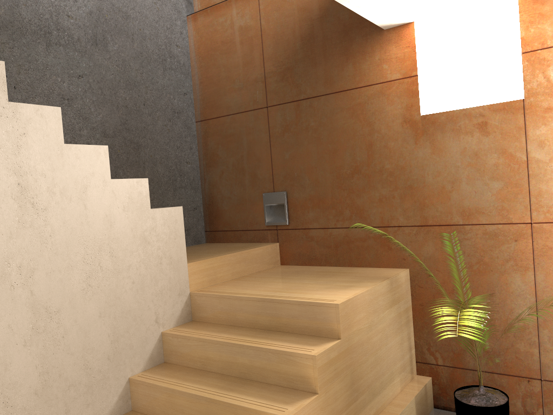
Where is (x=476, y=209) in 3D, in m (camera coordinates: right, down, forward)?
(1.22, 0.01, 2.93)

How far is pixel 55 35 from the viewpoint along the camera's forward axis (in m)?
3.20

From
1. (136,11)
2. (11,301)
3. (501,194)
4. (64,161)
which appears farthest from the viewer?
(136,11)

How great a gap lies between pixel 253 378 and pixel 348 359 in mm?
496

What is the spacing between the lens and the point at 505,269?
2.86 meters

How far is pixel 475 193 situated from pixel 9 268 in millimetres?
2555

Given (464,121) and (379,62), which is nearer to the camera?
(464,121)

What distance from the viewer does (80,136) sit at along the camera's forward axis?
3.32 meters

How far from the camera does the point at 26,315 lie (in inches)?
85.6

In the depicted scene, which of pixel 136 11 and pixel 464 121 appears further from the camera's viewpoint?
pixel 136 11

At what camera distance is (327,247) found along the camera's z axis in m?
3.55

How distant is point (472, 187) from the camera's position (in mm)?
2936

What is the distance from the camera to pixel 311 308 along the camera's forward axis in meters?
2.48

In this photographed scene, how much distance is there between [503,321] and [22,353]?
2.61 meters

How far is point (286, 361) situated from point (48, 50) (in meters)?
2.51

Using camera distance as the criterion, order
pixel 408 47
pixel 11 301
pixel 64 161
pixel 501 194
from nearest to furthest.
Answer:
pixel 11 301 < pixel 64 161 < pixel 501 194 < pixel 408 47

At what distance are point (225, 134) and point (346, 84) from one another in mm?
1175

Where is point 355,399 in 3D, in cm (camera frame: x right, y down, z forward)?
(41, 99, 249)

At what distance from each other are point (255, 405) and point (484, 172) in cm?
189

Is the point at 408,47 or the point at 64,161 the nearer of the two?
the point at 64,161

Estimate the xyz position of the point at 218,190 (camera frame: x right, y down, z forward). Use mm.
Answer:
(-502, -147, 4139)

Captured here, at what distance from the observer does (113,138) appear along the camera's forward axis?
3.54 meters

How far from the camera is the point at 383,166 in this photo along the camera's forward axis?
3.26 metres
